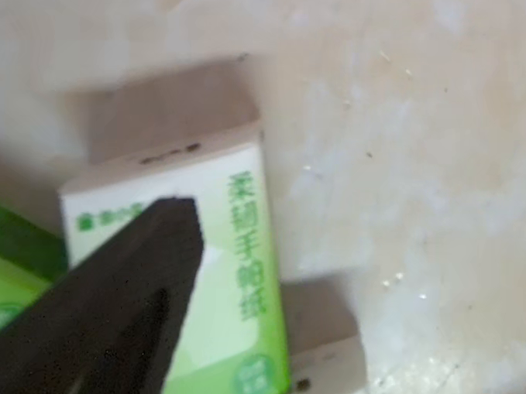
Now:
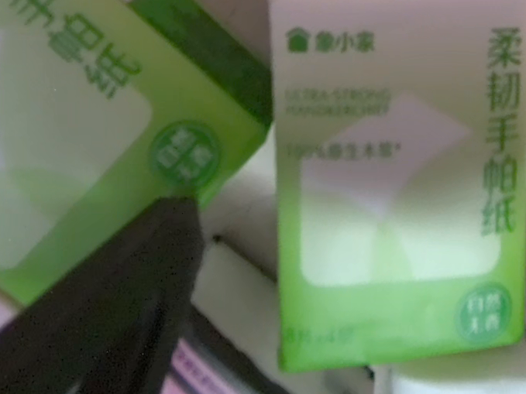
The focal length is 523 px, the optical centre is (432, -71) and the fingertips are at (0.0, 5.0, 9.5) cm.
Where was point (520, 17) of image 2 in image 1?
[249, 163]
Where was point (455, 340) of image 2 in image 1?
out of view
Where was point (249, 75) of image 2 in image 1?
[54, 254]
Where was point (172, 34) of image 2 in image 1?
out of view
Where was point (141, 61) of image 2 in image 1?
out of view
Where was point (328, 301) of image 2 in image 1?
out of view
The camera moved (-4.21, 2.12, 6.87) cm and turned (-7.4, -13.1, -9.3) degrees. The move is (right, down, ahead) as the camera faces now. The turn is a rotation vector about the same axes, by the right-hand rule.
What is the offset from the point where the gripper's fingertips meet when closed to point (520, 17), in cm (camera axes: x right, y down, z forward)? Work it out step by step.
Match in image 1: (249, 163)
Lens distortion: small
With the camera's turn undone = (249, 163) rotated by (7.4, 13.1, 9.3) degrees = (354, 56)
Disparity in x = 354 - 520 = -166 px
Pixels from centre = 354 - 432 = -78 px
Depth = (focal length · move right - pixels from centre · move ahead) / disparity = (523 · (-4.21) - (-78) · 6.87) / (-166) = (-2201.83 - (-535.86)) / (-166) = -1665.97 / (-166) = 10.0 cm
Right of the camera = (x - centre x) · depth / focal length = (520 - 432) · 10.0 / 523 = 1.7 cm
Down from the camera = (y - centre y) · depth / focal length = (17 - (-71)) · 10.0 / 523 = 1.7 cm
From the fingertips = (right, down, depth) - fingertips = (1.7, 1.7, 10.0) - (0.0, 5.0, 9.5) = (1.7, -3.3, 0.5) cm
Would closing now pinch that exact spot? no
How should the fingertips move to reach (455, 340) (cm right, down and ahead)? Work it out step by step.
Match in image 1: out of view, so can't triangulate
Depth ≈ 10.6 cm
Right of the camera ≈ 0.5 cm
Down from the camera ≈ 7.8 cm
From the fingertips = (right, down, depth) - fingertips = (0.5, 7.8, 10.6) - (0.0, 5.0, 9.5) = (0.5, 2.8, 1.1) cm
Would closing now pinch that exact spot? no
